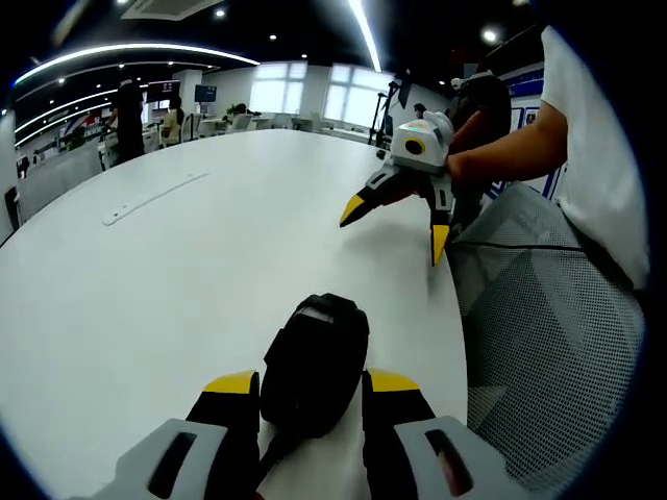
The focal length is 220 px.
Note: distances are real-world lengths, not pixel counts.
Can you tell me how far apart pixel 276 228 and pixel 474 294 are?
0.31 meters

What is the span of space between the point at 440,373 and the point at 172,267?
0.31 meters

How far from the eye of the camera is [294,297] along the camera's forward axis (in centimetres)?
22.1

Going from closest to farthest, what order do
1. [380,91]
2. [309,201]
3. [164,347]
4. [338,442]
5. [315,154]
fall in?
[338,442]
[164,347]
[309,201]
[315,154]
[380,91]

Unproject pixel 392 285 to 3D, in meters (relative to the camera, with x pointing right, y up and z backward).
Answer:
(0.086, -0.028, -0.262)

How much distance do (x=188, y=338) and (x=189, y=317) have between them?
0.02 metres

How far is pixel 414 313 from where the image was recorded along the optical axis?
230mm

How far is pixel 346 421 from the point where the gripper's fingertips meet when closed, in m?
0.06

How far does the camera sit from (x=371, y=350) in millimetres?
186

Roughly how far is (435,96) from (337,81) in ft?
7.82

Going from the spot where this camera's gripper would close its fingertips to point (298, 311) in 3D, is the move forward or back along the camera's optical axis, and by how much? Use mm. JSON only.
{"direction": "back", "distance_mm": 19}

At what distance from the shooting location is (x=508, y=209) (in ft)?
0.85

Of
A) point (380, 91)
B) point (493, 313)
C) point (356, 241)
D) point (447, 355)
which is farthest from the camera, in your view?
point (380, 91)

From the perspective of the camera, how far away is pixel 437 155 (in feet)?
0.75

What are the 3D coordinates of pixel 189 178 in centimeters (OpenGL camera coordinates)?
(-32.9, 20.9, -44.4)

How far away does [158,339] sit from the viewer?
0.15 metres

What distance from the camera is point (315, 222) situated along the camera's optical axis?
13.92 inches

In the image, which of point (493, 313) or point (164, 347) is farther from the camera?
point (493, 313)

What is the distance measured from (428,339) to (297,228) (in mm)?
235

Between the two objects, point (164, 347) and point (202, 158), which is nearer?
point (164, 347)

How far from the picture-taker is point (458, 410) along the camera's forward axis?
0.455ft

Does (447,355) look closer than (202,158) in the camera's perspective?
Yes

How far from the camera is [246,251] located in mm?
265

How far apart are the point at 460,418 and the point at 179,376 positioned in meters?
0.24

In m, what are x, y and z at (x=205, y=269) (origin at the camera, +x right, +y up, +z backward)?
(-0.133, -0.007, -0.228)

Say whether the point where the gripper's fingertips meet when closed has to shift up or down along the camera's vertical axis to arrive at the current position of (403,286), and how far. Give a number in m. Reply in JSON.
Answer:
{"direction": "up", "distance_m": 0.029}

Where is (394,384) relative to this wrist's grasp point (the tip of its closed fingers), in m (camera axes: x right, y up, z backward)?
(0.030, 0.002, 0.028)
